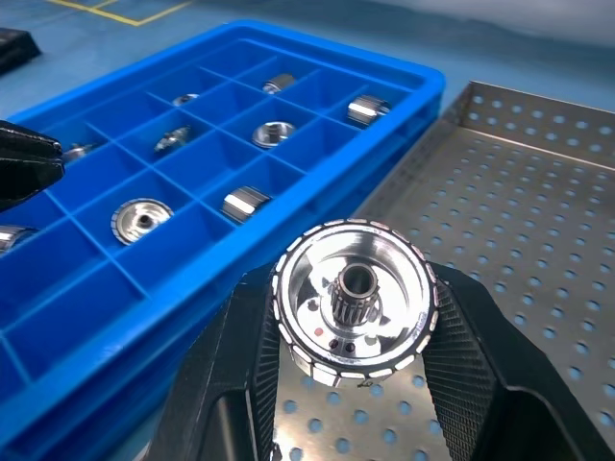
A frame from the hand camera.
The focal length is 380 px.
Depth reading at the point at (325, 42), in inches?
12.9 inches.

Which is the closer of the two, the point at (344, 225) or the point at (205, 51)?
The point at (344, 225).

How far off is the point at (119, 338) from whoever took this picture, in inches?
5.8 inches.

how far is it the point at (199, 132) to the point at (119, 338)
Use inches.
7.6 inches.

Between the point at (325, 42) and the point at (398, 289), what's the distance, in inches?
11.9 inches.

